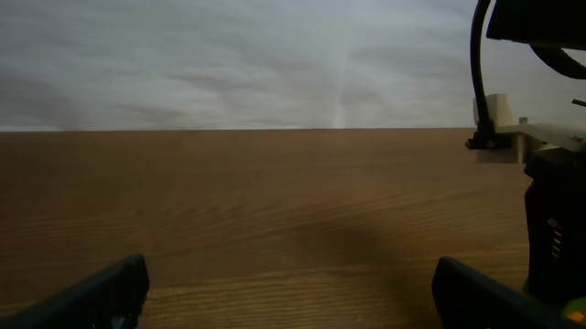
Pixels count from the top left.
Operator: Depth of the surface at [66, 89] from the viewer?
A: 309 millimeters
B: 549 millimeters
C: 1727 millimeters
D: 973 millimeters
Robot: B: 549 millimeters
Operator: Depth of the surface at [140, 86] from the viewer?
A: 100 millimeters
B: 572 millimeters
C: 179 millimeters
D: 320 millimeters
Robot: B: 572 millimeters
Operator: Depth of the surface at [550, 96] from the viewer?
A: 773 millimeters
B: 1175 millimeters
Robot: A: 773 millimeters
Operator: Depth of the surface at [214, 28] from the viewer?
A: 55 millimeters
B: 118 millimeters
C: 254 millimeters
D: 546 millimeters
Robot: D: 546 millimeters
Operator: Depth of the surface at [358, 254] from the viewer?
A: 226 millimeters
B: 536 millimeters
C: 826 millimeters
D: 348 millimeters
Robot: D: 348 millimeters
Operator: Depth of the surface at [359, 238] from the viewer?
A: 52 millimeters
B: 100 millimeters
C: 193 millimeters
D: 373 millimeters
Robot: D: 373 millimeters
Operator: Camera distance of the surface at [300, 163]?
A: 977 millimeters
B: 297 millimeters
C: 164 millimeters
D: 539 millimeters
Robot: D: 539 millimeters
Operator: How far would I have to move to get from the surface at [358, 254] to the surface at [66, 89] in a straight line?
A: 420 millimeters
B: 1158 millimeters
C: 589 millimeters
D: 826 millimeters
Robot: C: 589 millimeters
